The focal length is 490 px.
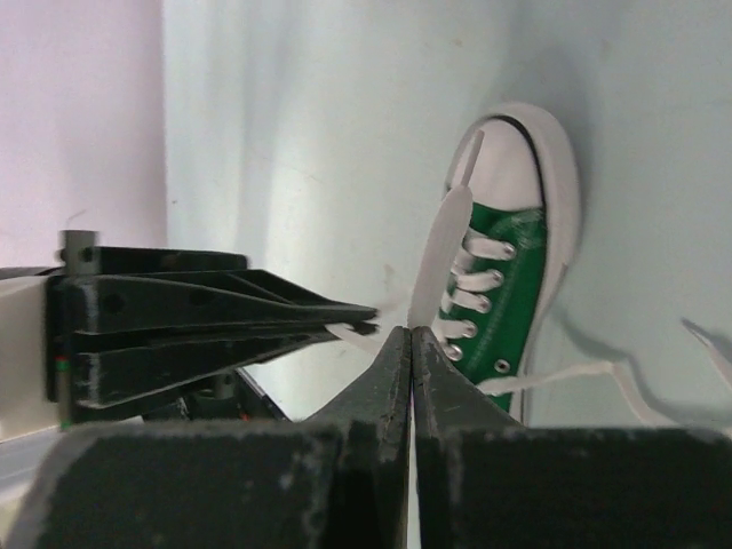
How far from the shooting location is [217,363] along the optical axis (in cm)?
22.1

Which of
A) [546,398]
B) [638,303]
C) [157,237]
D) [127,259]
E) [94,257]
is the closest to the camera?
[94,257]

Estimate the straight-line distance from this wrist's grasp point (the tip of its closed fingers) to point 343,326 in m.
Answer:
0.09

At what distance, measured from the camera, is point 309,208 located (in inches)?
19.90

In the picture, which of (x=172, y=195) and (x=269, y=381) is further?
(x=172, y=195)

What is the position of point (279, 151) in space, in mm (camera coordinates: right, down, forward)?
(-89, -129, 528)

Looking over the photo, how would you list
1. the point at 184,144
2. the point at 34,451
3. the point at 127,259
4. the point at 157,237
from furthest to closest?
1. the point at 157,237
2. the point at 184,144
3. the point at 34,451
4. the point at 127,259

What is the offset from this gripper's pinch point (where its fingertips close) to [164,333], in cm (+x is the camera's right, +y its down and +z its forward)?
(-9.9, 0.7, 6.8)

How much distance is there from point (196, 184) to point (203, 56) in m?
0.17

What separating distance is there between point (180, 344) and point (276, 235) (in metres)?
0.36

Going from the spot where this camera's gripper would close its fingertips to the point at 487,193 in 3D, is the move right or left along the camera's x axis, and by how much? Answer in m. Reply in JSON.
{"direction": "right", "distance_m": 0.058}

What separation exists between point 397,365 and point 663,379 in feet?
0.75

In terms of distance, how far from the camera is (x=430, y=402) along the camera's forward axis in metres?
0.09

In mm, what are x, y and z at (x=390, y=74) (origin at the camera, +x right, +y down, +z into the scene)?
(20, -156, 384)

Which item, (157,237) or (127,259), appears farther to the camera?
(157,237)

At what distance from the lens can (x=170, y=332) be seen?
21.8cm

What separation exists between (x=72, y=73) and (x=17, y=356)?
62.9 centimetres

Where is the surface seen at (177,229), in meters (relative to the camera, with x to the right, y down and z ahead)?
(-0.288, -0.070, 0.789)

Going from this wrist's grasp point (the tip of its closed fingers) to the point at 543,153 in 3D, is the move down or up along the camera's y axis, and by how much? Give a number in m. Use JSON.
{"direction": "up", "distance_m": 0.084}

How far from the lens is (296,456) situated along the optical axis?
34 millimetres

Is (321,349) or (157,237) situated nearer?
(321,349)

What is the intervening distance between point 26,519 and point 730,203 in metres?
0.28

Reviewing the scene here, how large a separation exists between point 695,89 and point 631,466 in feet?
0.87

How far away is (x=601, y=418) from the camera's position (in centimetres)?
29.8

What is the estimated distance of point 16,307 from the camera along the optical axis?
20.3 cm

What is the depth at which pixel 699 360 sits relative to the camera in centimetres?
24.7

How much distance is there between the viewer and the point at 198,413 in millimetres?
660
